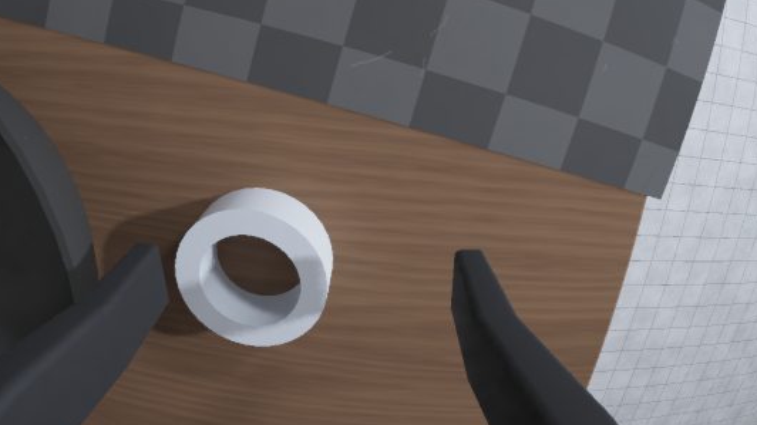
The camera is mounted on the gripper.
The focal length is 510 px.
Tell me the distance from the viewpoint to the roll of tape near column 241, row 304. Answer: 16.1 cm.
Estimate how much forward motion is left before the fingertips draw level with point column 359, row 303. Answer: 3.9 cm.
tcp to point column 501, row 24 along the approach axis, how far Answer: 4.2 cm.
